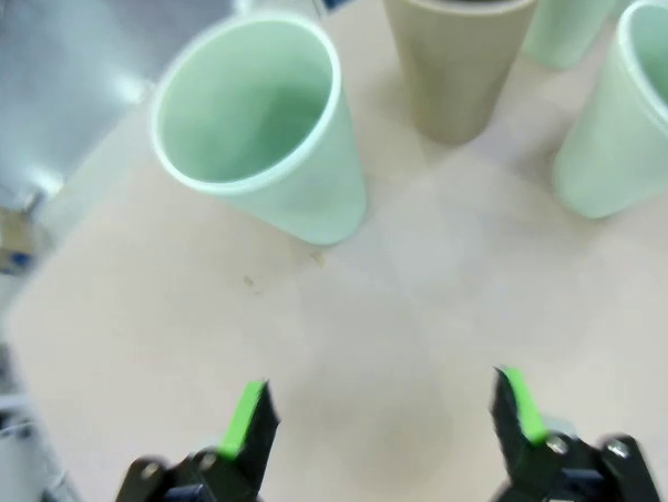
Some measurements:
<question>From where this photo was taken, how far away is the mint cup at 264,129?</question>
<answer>0.240 metres</answer>
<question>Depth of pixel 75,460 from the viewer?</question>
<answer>0.325 metres</answer>
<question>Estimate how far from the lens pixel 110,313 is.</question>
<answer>0.341 metres</answer>
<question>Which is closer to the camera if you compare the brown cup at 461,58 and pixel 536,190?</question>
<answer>the brown cup at 461,58</answer>
